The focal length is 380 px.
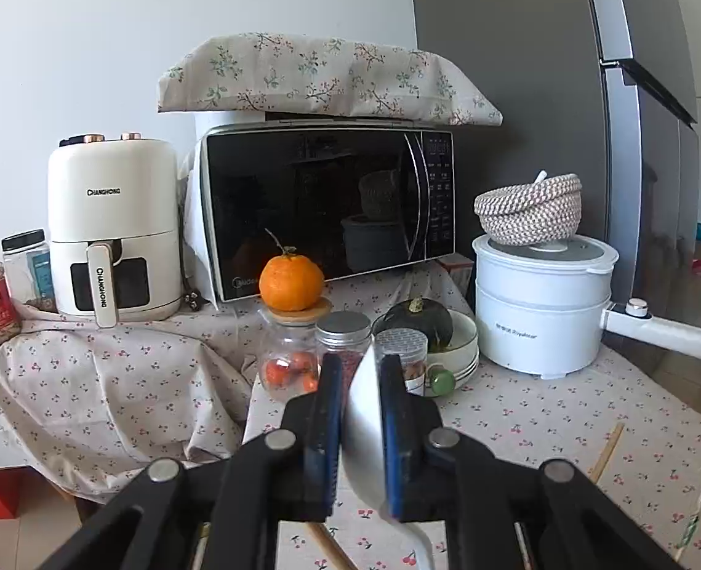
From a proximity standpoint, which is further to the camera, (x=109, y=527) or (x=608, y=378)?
(x=608, y=378)

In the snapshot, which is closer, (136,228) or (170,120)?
(136,228)

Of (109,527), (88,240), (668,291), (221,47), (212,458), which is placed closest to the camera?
(109,527)

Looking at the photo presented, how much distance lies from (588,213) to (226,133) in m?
0.649

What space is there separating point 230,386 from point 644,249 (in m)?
0.778

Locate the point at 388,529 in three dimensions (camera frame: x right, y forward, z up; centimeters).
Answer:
(3.3, 29.3, -22.4)

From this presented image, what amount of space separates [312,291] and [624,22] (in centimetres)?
71.5

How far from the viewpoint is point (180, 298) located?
23.40 inches

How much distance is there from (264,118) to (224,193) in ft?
0.397

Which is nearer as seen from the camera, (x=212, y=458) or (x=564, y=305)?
(x=564, y=305)

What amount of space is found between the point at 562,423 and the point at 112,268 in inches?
24.67

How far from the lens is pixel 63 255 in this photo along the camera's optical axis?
45.9cm

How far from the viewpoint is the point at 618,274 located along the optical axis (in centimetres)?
58.0

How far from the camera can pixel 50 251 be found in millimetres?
472

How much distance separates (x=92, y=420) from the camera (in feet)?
1.474

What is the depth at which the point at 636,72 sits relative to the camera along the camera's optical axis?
1.568 ft

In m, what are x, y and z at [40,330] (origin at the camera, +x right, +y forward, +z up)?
(-0.496, 0.452, -0.079)

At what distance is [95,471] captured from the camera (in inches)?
17.97

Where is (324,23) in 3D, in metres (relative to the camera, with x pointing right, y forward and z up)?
(-0.071, 0.798, 0.666)

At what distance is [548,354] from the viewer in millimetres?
476

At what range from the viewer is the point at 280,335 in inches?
18.98

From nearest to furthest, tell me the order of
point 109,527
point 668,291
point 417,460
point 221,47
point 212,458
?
point 109,527 → point 417,460 → point 221,47 → point 212,458 → point 668,291

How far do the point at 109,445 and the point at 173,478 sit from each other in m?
0.570
